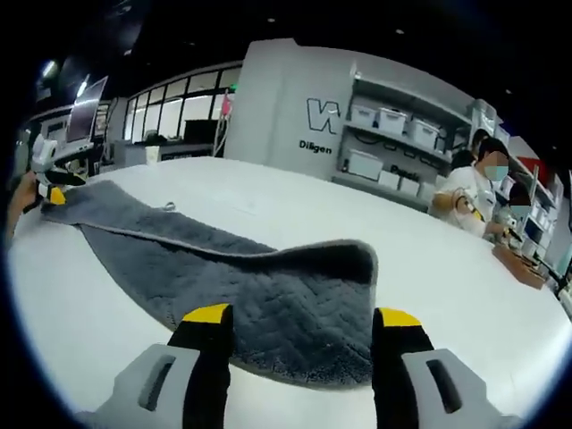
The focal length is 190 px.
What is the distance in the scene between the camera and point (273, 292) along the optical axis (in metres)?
0.173

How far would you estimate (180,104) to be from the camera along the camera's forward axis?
10.539ft

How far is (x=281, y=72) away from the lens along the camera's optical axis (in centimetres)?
206.3

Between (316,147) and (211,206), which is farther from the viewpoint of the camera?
(316,147)

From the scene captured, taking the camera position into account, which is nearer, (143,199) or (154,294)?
(154,294)

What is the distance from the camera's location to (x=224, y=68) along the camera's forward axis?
2.723 metres

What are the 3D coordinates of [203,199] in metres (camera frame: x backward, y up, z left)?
(-0.387, 0.052, 0.206)

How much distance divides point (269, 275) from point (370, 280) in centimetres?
11.4

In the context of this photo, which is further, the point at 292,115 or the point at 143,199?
the point at 292,115

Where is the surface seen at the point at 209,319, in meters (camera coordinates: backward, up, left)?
(-0.084, -0.052, 0.046)

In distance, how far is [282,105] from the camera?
2.312m

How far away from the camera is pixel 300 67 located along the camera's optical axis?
2047 millimetres

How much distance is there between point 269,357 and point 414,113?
9.403ft

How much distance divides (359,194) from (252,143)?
214.4cm

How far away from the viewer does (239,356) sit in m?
0.106

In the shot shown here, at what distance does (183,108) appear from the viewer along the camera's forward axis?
3234 mm

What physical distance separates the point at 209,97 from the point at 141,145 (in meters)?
2.090

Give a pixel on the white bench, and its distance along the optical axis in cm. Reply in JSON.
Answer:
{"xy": [268, 206], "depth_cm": 43.0}
